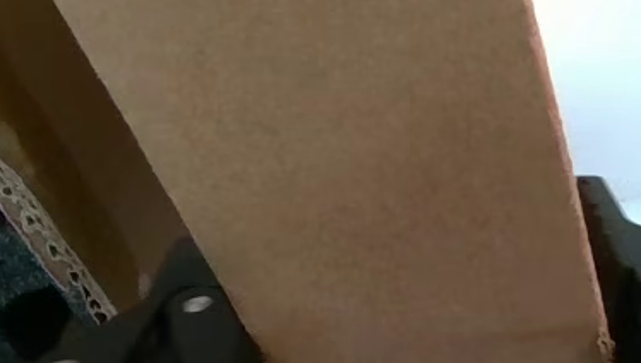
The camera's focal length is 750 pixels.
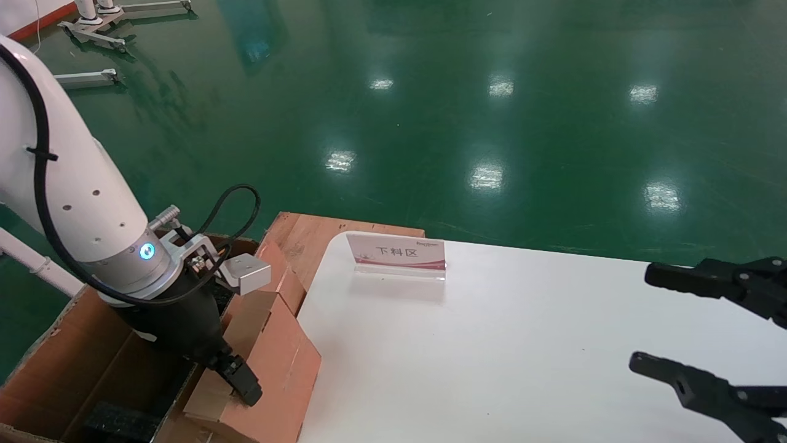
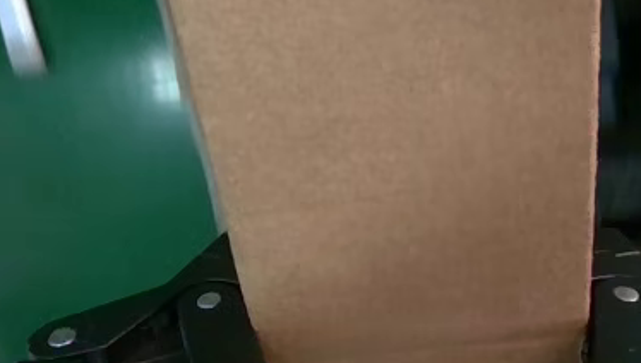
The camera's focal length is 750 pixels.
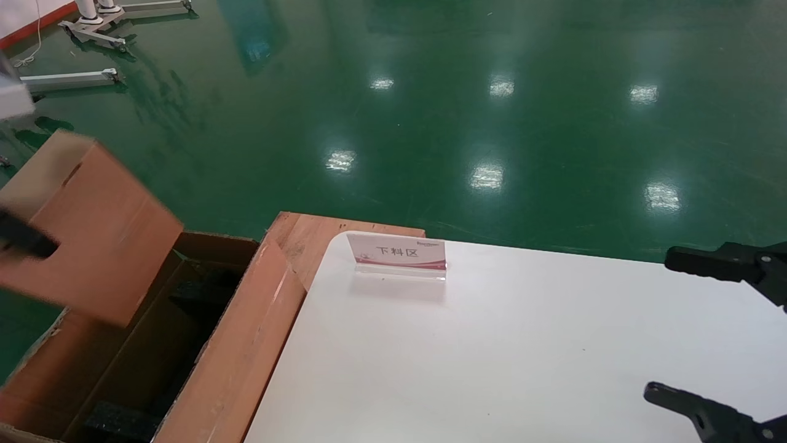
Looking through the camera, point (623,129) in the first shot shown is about 385 mm away.
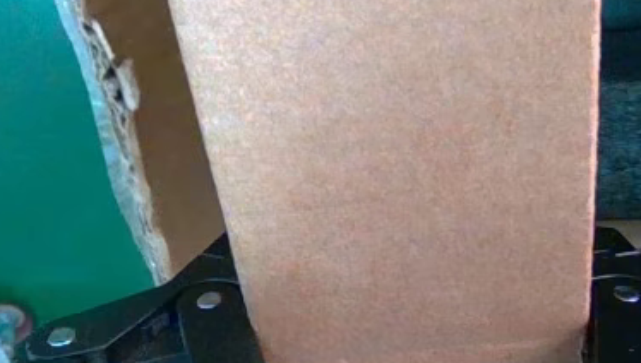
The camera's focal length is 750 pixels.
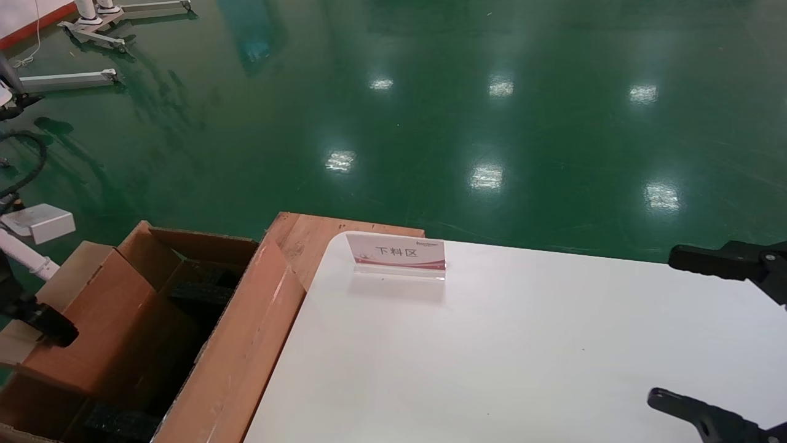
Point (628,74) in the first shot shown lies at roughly 365 mm from the camera.
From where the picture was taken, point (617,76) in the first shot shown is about 366 mm away.
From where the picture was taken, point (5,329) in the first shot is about 384 mm away.
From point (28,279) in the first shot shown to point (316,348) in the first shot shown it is 273 mm.
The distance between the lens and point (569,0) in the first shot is 344 mm.
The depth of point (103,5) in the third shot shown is 1227 mm.
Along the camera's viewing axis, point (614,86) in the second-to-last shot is 346 mm out.
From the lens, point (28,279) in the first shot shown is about 357 mm away.
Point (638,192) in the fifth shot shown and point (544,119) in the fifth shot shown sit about 304 mm from each other.
